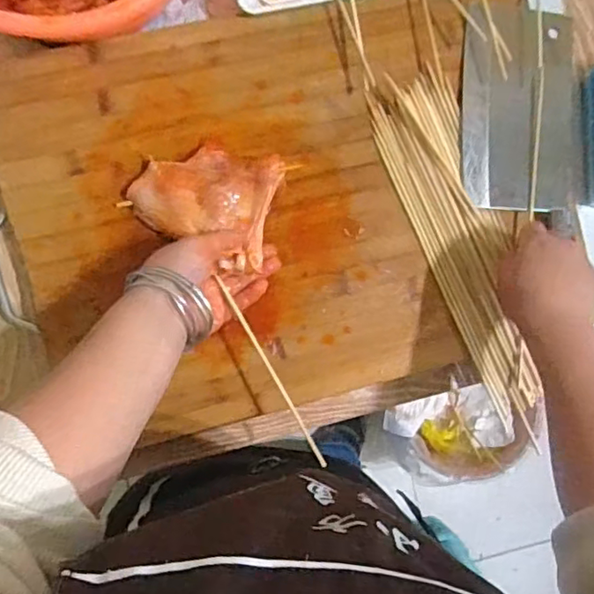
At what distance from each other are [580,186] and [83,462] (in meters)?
0.522

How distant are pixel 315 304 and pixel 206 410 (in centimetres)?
13.4

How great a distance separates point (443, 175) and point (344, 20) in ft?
0.527

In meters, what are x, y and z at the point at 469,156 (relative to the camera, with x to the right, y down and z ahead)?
(0.160, -0.129, 0.554)

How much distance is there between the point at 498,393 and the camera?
528 mm

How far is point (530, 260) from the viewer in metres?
0.456

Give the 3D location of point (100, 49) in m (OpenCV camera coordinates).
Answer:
(-0.162, -0.204, 0.533)

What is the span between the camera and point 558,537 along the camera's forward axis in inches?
14.74

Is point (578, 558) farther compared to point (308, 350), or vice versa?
point (308, 350)

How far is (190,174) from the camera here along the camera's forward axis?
1.671ft

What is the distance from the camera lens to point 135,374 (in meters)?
0.397

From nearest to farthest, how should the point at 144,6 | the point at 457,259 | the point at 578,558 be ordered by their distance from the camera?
1. the point at 578,558
2. the point at 144,6
3. the point at 457,259

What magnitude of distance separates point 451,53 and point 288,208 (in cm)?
20.8

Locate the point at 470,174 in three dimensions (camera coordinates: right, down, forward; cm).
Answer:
(16.0, -11.1, 55.1)

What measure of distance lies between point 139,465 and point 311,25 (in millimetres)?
423

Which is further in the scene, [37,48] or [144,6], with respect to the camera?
[37,48]

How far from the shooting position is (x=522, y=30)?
1.885ft

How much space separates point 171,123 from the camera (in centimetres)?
53.8

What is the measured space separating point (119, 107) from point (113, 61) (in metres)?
0.037

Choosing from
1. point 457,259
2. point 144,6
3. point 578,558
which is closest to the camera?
point 578,558

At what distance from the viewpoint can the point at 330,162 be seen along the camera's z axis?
54.2 cm

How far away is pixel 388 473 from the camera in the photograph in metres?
1.288
